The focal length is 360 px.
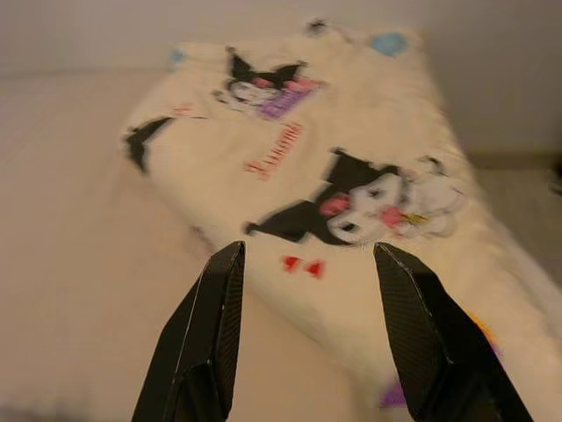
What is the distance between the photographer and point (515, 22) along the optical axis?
2.878 feet

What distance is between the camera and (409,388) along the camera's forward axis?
8.4 centimetres

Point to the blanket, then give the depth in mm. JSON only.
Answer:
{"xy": [351, 202], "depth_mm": 474}

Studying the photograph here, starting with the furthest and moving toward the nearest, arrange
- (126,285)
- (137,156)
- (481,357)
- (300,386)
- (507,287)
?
(137,156) → (126,285) → (300,386) → (507,287) → (481,357)

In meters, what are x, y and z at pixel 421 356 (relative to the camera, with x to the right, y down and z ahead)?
(0.030, 0.032, 0.078)

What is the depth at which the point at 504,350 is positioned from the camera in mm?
305

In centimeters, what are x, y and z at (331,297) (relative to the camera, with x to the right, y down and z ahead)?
(5.4, 9.9, 40.6)

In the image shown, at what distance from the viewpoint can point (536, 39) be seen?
898mm

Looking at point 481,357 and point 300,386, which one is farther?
point 300,386

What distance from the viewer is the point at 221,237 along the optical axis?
51.4cm

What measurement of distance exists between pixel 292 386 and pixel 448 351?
1.326ft

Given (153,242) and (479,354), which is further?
(153,242)

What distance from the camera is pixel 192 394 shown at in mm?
66

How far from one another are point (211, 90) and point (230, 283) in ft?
2.642

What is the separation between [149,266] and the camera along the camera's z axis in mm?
556

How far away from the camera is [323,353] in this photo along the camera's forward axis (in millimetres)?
444

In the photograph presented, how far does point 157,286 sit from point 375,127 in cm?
43.0

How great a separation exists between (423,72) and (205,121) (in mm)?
491
